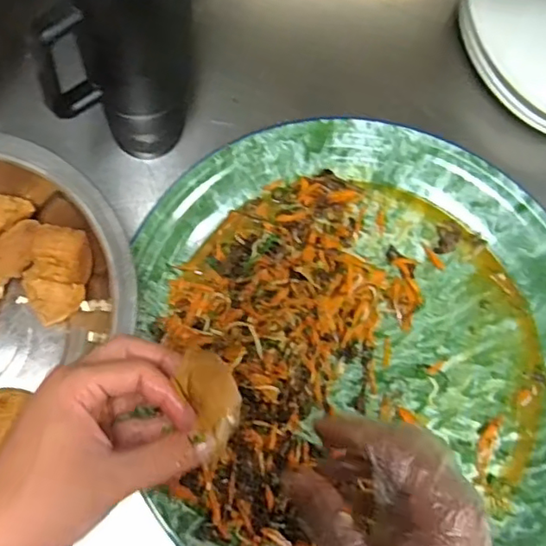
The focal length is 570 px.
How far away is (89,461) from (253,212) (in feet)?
1.112

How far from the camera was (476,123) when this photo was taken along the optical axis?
684mm

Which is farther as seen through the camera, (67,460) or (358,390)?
(358,390)

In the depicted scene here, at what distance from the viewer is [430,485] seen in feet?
0.974

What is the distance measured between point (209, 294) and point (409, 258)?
0.664ft

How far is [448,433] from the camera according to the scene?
1.727 ft

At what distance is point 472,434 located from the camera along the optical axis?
1.741 feet

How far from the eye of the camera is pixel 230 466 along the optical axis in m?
0.477

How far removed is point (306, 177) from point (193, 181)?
123mm

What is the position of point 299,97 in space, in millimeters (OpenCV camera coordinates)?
(30, -207, 662)

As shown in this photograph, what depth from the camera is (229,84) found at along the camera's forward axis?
633 millimetres

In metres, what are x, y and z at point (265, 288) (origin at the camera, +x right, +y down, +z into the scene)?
(-0.008, 0.013, 0.513)

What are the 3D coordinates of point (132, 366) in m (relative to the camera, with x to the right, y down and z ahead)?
(-0.077, 0.051, 0.310)

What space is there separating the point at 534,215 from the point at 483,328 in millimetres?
122

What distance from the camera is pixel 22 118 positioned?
591 millimetres

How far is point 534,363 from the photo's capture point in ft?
1.857

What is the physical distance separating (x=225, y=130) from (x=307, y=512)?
1.450ft

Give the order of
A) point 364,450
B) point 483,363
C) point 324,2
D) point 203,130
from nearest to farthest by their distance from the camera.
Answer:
point 364,450 → point 483,363 → point 203,130 → point 324,2

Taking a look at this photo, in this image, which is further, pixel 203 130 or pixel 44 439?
pixel 203 130

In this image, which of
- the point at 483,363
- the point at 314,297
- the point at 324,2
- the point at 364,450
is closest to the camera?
the point at 364,450

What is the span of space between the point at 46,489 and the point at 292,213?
36.7 cm

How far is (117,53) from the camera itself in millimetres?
458
